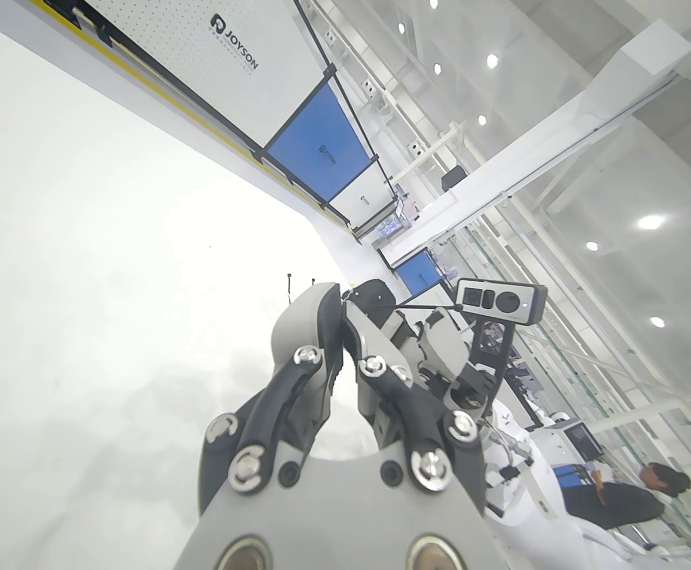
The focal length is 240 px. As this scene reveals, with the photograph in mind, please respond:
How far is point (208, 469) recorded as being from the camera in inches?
2.45

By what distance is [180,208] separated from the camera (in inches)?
11.48

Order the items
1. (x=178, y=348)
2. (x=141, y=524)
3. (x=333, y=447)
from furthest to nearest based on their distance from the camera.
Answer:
(x=333, y=447)
(x=178, y=348)
(x=141, y=524)

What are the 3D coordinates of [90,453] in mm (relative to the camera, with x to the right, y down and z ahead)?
(-139, 91, 135)

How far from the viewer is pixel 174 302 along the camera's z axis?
223mm

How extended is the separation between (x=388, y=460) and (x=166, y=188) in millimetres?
356

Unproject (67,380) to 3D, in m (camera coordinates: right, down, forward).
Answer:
(-0.159, 0.053, 0.141)

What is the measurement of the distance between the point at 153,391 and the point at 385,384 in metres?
0.18

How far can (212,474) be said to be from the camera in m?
0.06

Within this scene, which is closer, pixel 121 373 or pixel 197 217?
pixel 121 373

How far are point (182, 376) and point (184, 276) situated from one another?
0.10 metres

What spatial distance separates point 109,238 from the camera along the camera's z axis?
0.20 meters

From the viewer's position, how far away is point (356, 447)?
0.32 m

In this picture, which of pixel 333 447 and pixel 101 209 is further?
pixel 333 447

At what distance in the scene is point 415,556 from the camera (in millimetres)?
46

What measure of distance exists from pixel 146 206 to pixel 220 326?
148mm

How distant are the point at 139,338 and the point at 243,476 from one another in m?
0.18

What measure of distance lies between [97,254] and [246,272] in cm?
15.9

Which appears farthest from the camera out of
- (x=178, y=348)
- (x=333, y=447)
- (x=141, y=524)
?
(x=333, y=447)

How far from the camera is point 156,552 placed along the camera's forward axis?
0.14 meters

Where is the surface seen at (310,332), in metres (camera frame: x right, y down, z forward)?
(-0.011, 0.018, 0.099)

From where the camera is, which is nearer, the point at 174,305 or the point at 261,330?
the point at 174,305

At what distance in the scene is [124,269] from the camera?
20.1 cm
